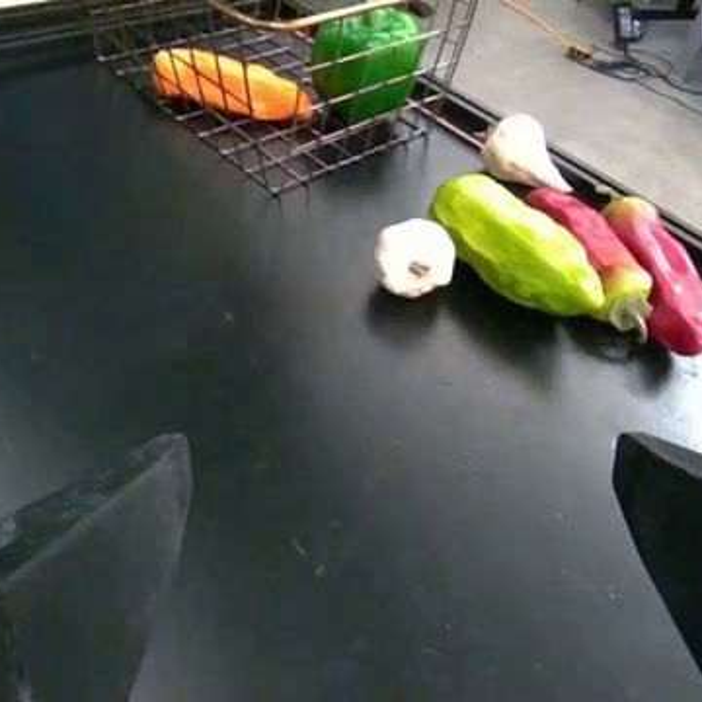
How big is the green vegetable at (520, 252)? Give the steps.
Actual size ~ 12.0 cm
Opposite edges: (435, 193), (598, 307)
Size in pixels = sqrt((598 - 435)**2 + (307 - 193)**2) = 199 px
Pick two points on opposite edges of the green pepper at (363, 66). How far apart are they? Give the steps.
Actual size ~ 8.0 cm
Opposite edges: (315, 79), (421, 51)
Size in pixels = sqrt((421 - 315)**2 + (79 - 51)**2) = 110 px
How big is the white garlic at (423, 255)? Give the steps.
Actual size ~ 4.3 cm
Opposite edges: (381, 268), (454, 246)
Size in pixels = sqrt((454 - 381)**2 + (268 - 246)**2) = 76 px
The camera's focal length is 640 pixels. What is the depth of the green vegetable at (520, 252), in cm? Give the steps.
Distance from the camera = focal length * actual size / size in pixels = 640 * 12.0 / 199 = 38.6 cm
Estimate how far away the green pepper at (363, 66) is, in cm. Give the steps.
Distance from the camera = focal length * actual size / size in pixels = 640 * 8.0 / 110 = 46.5 cm
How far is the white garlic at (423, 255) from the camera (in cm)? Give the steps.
Distance from the camera = focal length * actual size / size in pixels = 640 * 4.3 / 76 = 36.2 cm
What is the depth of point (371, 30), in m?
0.447
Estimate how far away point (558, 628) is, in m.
0.257
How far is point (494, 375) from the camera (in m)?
0.345
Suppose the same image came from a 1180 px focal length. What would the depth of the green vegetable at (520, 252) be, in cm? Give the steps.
Distance from the camera = focal length * actual size / size in pixels = 1180 * 12.0 / 199 = 71.2 cm
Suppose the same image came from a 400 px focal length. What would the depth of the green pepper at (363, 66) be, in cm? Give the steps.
Distance from the camera = focal length * actual size / size in pixels = 400 * 8.0 / 110 = 29.1 cm
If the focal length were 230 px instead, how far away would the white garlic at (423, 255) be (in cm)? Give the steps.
Distance from the camera = focal length * actual size / size in pixels = 230 * 4.3 / 76 = 13.0 cm
